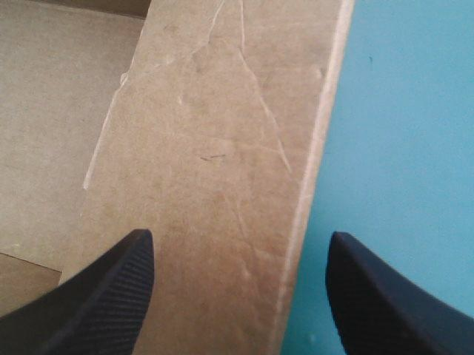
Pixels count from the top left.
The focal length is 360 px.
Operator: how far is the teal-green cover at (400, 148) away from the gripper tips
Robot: About 6 inches.
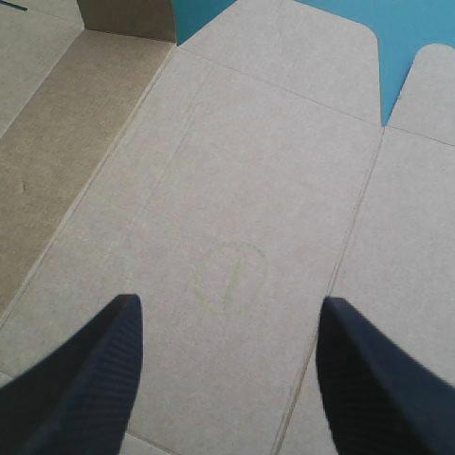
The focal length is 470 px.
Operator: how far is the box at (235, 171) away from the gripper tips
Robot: About 10 inches.
